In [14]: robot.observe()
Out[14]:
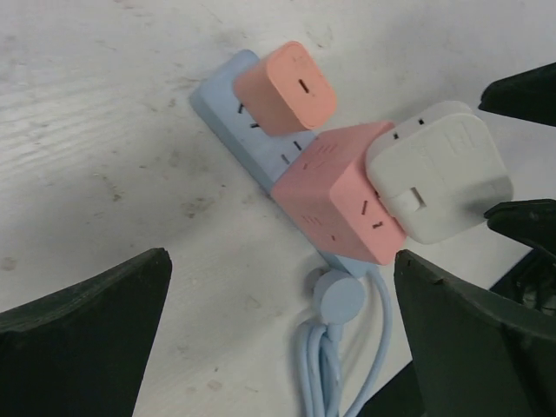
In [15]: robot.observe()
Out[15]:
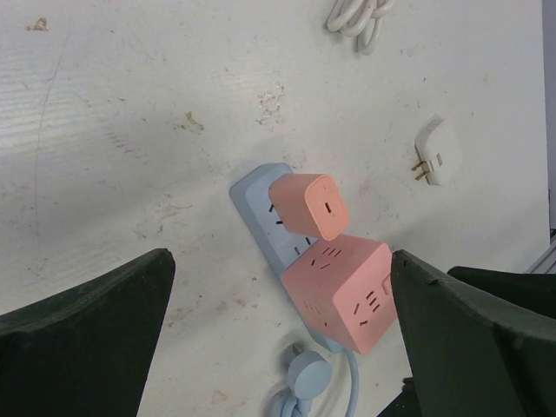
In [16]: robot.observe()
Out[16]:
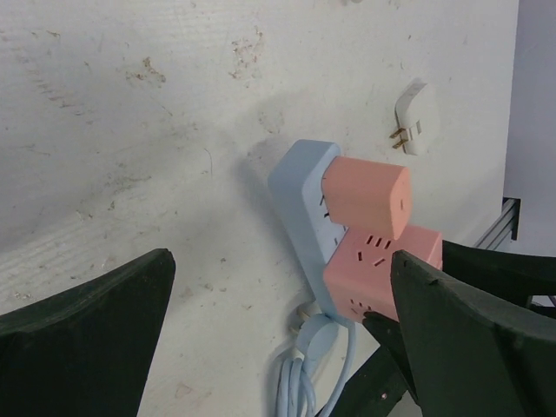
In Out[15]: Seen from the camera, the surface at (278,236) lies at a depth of 10.9 inches.
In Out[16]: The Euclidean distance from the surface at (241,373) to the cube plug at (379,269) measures 6.0 inches.
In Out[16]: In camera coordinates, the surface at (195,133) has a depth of 9.1 inches.
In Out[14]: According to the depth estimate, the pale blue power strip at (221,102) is 8.6 inches from the camera.
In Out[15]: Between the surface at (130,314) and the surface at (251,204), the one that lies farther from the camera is the surface at (251,204).
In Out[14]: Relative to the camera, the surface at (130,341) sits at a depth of 4.5 inches.
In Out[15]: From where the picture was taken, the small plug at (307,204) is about 9.3 inches away.
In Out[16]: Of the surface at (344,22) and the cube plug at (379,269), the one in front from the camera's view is the cube plug at (379,269).
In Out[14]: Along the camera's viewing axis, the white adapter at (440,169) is 6.8 inches out.
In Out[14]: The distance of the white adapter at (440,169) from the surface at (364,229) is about 1.9 inches.
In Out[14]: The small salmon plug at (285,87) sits 7.3 inches from the camera.
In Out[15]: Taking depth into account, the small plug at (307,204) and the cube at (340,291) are 2.3 inches apart.
